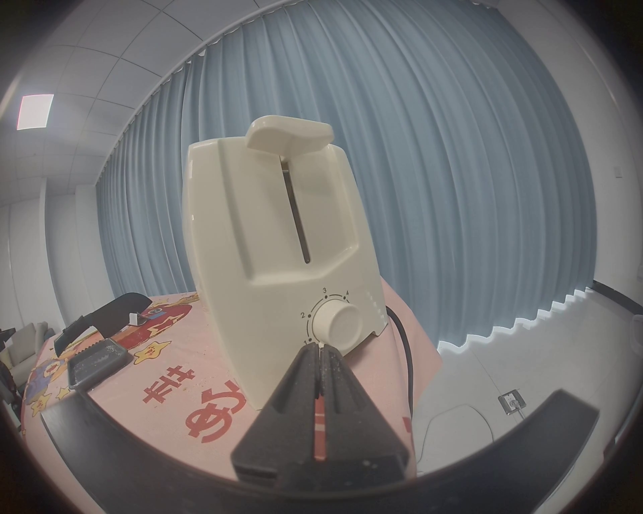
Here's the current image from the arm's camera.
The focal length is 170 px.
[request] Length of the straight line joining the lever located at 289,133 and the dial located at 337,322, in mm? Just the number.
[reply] 105
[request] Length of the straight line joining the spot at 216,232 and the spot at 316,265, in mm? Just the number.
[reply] 58
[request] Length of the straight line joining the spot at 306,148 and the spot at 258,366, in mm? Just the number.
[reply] 127
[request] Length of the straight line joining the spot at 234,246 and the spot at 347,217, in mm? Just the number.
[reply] 77
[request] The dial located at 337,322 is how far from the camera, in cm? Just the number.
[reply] 9.2
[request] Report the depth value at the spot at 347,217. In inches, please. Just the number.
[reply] 4.7
